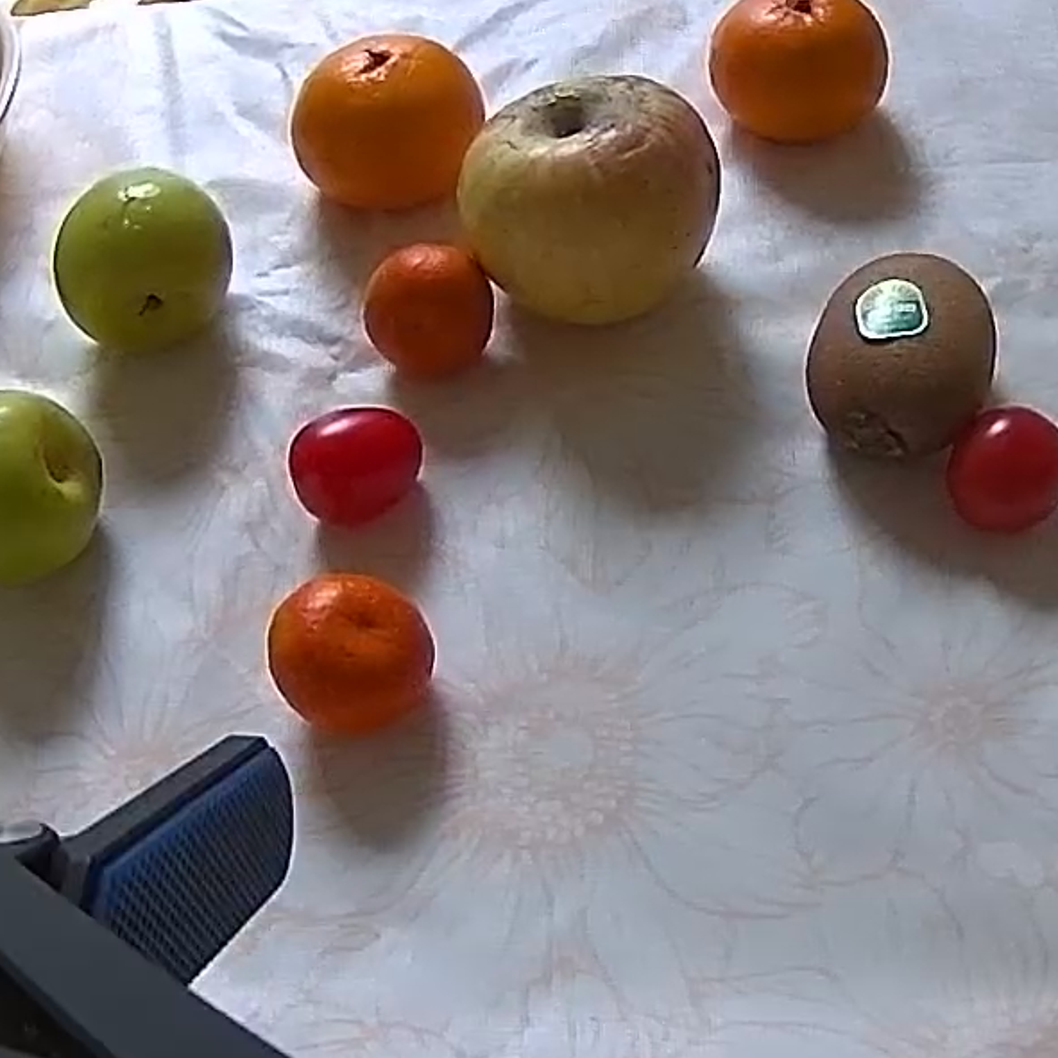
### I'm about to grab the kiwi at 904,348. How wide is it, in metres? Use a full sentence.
Measured across, the kiwi at 904,348 comes to 0.048m.

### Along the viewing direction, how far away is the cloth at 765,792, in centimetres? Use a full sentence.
The camera is separated from the cloth at 765,792 by 30.1cm.

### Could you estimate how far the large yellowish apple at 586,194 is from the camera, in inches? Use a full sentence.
The camera is separated from the large yellowish apple at 586,194 by 13.4in.

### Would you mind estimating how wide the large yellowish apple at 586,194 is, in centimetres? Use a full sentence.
The large yellowish apple at 586,194 measures 7.0cm across.

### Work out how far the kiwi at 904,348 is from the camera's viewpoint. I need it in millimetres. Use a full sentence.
Relative to the camera, the kiwi at 904,348 sits at a depth of 335mm.

